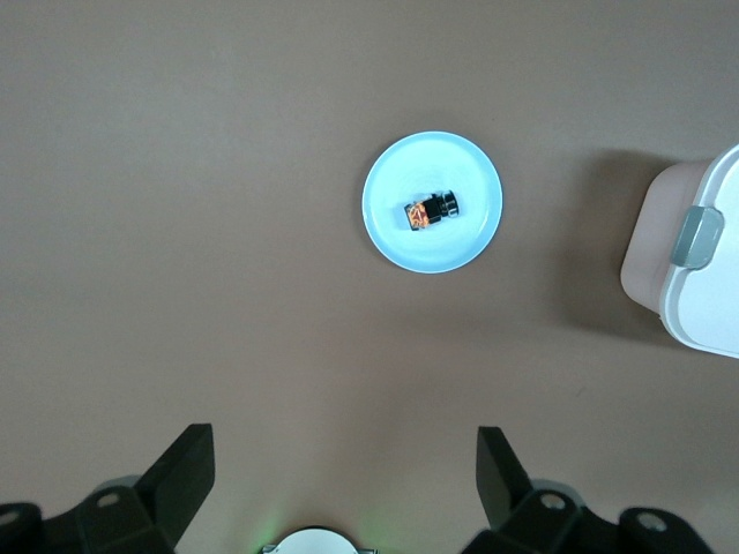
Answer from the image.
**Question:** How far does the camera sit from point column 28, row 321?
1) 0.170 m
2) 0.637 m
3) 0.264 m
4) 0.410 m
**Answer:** 2)

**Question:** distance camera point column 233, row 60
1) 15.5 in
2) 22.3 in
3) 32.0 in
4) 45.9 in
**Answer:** 2)

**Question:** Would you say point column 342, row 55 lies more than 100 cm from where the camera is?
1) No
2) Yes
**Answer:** 1)

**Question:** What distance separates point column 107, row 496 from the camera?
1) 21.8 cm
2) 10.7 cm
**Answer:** 2)

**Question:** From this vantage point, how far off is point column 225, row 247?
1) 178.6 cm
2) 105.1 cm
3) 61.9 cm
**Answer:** 3)

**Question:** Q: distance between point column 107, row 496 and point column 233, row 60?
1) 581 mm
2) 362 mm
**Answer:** 1)

